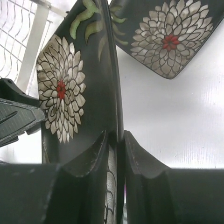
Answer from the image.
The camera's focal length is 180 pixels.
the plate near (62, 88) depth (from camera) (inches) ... 8.5
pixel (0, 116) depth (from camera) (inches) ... 8.8
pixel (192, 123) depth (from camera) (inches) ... 11.6
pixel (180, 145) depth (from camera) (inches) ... 12.0
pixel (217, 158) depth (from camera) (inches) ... 10.8
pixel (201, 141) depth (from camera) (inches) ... 11.3
